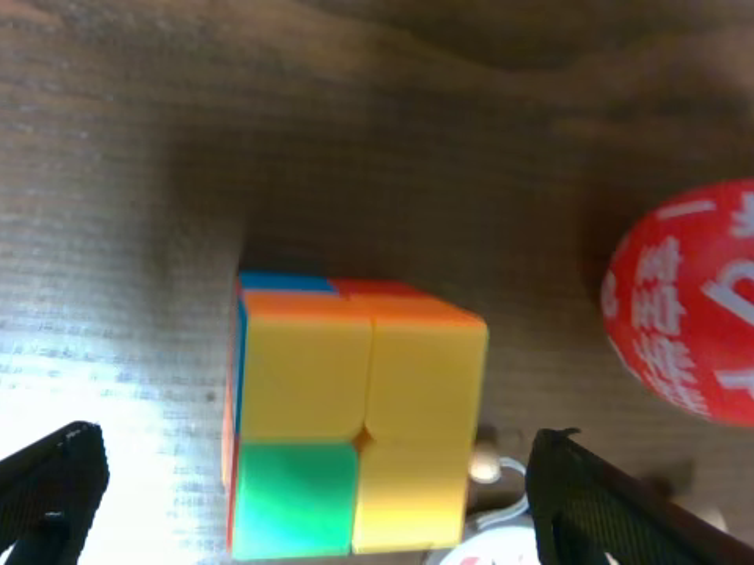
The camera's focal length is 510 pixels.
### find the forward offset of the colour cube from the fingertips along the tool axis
9 mm

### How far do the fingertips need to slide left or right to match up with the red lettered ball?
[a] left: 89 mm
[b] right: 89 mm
b

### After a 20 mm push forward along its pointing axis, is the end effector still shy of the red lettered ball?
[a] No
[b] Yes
b

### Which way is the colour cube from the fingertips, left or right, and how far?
right: 9 mm

